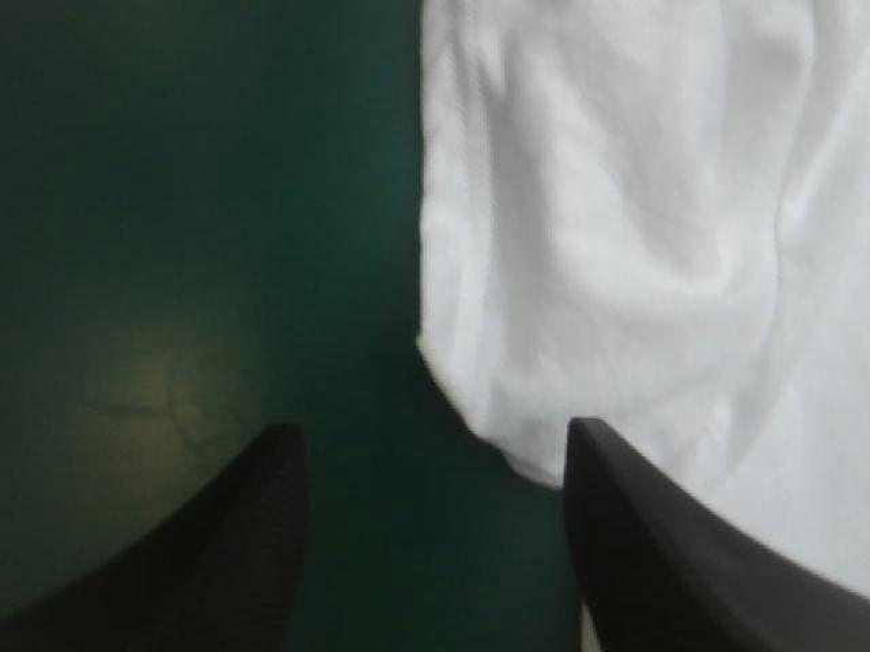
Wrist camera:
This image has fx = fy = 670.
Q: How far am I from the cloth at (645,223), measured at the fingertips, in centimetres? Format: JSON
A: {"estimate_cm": 8.7}
